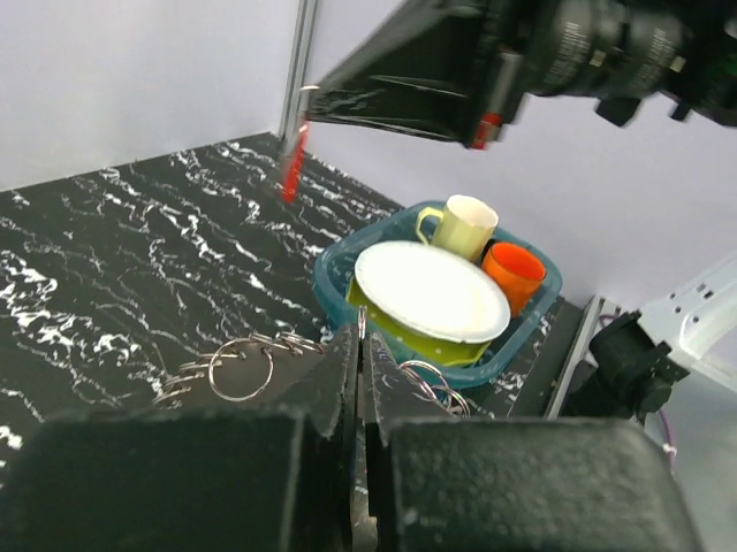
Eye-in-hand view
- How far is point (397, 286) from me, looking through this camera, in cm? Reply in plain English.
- The depth of point (397, 286) is 55.6 cm.
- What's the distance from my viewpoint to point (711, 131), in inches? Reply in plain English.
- The camera is separated from point (711, 131) by 24.9 in.
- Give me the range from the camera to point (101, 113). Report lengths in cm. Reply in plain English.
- From the viewpoint of this photo, point (101, 113) is 66.4 cm away.
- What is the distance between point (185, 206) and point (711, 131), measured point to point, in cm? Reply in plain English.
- The segment joining point (185, 206) and point (711, 131) has a length of 77.9 cm.
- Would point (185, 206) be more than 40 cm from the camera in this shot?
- Yep.
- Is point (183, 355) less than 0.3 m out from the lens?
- Nope.
